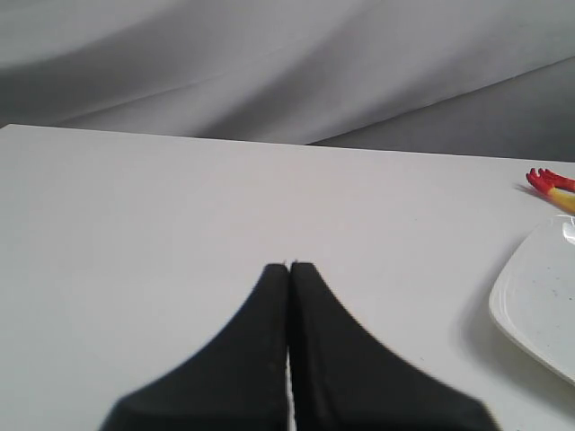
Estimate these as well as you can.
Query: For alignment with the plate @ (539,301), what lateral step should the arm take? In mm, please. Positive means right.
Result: +218
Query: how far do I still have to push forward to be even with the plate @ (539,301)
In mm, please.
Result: 229
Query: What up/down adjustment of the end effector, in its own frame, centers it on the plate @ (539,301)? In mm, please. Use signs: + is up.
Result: -150
